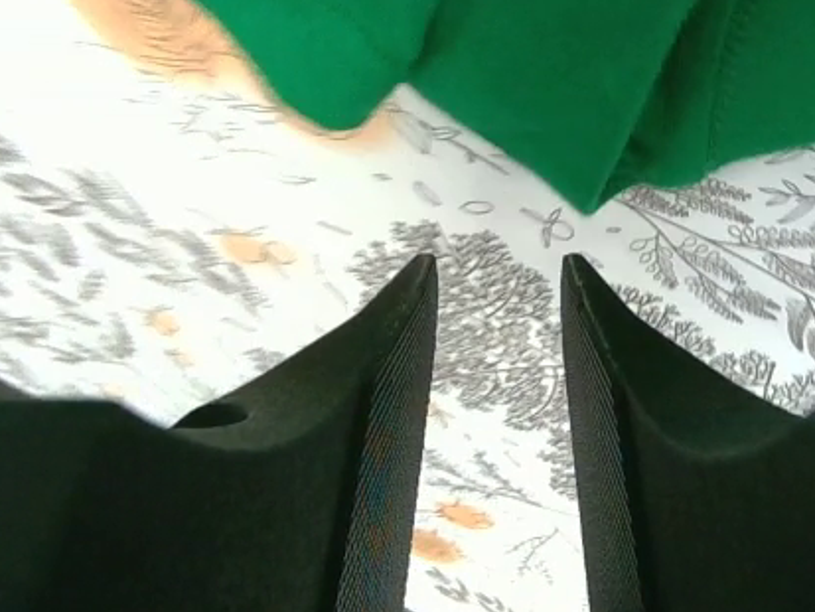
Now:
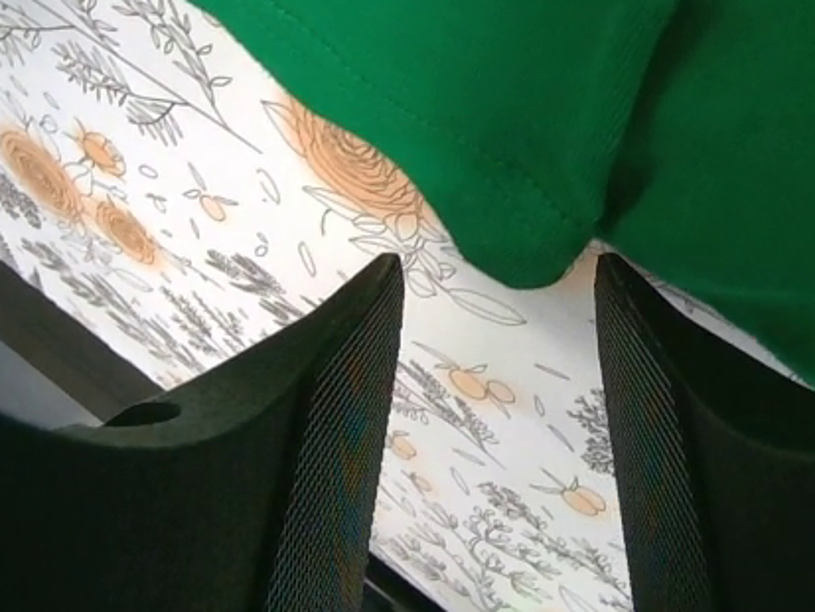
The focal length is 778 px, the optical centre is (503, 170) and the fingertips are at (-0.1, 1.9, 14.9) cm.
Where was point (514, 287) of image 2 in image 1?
[319, 135]
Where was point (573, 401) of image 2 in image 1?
[352, 256]
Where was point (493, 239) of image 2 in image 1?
[312, 89]
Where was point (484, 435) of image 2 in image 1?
[258, 299]
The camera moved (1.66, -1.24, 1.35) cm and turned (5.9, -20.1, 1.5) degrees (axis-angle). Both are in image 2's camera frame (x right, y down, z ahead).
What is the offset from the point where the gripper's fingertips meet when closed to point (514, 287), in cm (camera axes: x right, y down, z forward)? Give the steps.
Same point in image 1: (319, 135)
Lens distortion: small
With the camera's turn undone = (319, 135) rotated by (-5.9, 20.1, -1.5) degrees = (596, 217)
Disparity in x = 596 - 514 = 82 px
Pixels from centre = 596 - 503 = 93 px
Depth = (focal length * move right - pixels from centre * move ahead) / disparity = (778 * 1.66 - 93 * 1.35) / 82 = (1291.48 - 125.55) / 82 = 1165.93 / 82 = 14.2 cm
Right of the camera = (x - centre x) * depth / focal length = (514 - 503) * 14.2 / 778 = 0.2 cm
Down from the camera = (y - centre y) * depth / focal length = (287 - 170) * 14.2 / 778 = 2.1 cm
Offset = (right, down, depth) - fingertips = (0.2, 2.1, 14.2) - (-0.1, 1.9, 14.9) = (0.3, 0.2, -0.7) cm
Would the fingertips close on that exact spot? yes
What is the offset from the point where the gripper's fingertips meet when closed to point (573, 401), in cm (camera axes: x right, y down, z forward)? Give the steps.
Same point in image 1: (352, 256)
Lens distortion: small
With the camera's turn undone = (352, 256) rotated by (-5.9, 20.1, -1.5) degrees = (631, 339)
Disparity in y = 339 - 401 = -62 px
Pixels from centre = 339 - 170 = 169 px
Depth = (focal length * move down - pixels from centre * move ahead) / disparity = (778 * (-1.24) - 169 * 1.35) / (-62) = (-964.72 - 228.15) / (-62) = -1192.87 / (-62) = 19.2 cm
Right of the camera = (x - centre x) * depth / focal length = (573 - 503) * 19.2 / 778 = 1.7 cm
Down from the camera = (y - centre y) * depth / focal length = (401 - 170) * 19.2 / 778 = 5.7 cm
Offset = (right, down, depth) - fingertips = (1.7, 5.7, 19.2) - (-0.1, 1.9, 14.9) = (1.8, 3.8, 4.3) cm
Would the fingertips close on that exact spot? no
